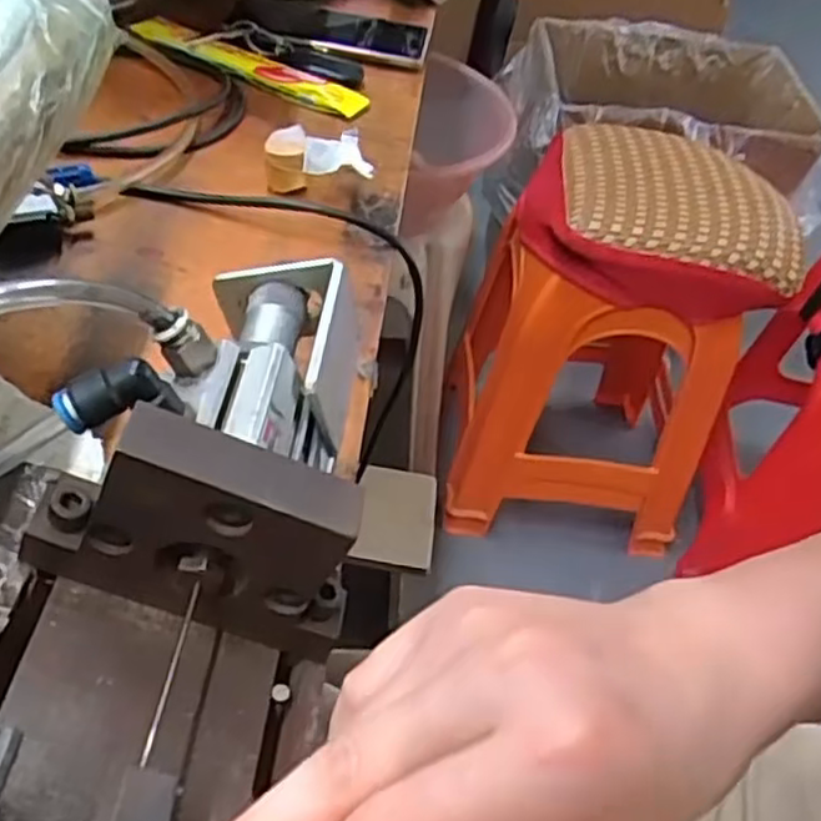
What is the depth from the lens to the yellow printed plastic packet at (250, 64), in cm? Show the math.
Edge pixels: (134, 25), (365, 112)
Real size across the view: about 18.6 cm
Apparent size = sqrt((365 - 134)^2 + (112 - 25)^2) = 247 px
Focal length: about 850 px
Distance from the camera = focal length * real size / apparent size = 850 * 18.6 / 247 = 64.0 cm
